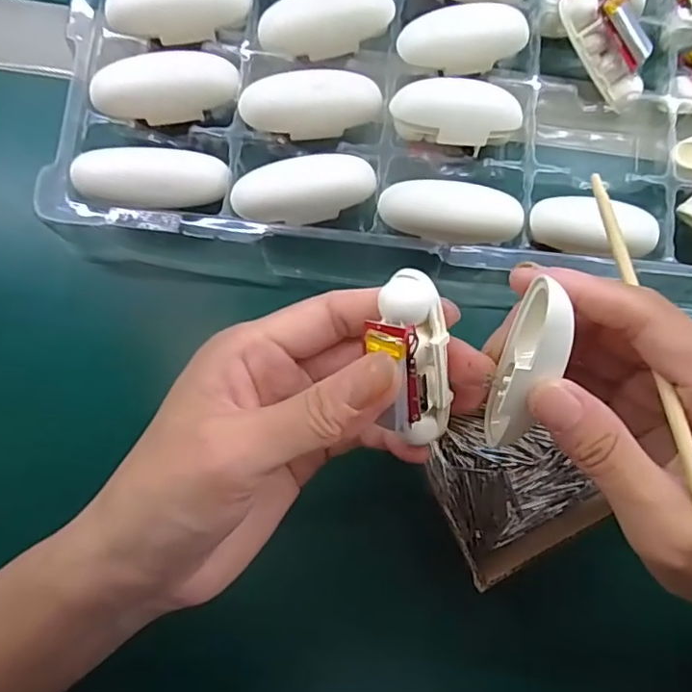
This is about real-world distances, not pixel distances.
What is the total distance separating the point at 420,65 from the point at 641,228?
0.138 metres

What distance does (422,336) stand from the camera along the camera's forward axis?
19.0 cm

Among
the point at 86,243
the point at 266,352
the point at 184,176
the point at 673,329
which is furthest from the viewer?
the point at 86,243

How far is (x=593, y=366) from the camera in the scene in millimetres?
216

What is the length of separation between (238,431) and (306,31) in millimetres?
211

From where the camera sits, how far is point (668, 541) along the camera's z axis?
163mm

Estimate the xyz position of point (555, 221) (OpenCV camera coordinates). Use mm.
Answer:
(99, -58, 260)

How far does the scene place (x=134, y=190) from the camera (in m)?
0.274

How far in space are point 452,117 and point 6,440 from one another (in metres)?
0.370

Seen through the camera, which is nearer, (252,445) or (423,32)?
(252,445)

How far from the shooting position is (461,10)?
0.278 metres

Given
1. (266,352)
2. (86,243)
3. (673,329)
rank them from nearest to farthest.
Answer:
(673,329) → (266,352) → (86,243)

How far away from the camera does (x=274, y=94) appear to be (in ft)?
0.893

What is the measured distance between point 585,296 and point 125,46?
0.834 feet

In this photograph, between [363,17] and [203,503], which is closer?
[203,503]

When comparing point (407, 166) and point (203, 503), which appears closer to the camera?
point (203, 503)

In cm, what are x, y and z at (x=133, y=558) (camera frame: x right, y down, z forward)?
(-6.5, 6.6, 18.9)

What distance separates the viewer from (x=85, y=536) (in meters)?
0.197

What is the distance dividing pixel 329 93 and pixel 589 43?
0.444 ft

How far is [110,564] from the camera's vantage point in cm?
19.2

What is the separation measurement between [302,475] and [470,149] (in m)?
0.179

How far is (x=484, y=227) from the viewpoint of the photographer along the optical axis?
0.267 meters

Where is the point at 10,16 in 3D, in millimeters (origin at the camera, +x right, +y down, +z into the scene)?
(-240, -239, 440)
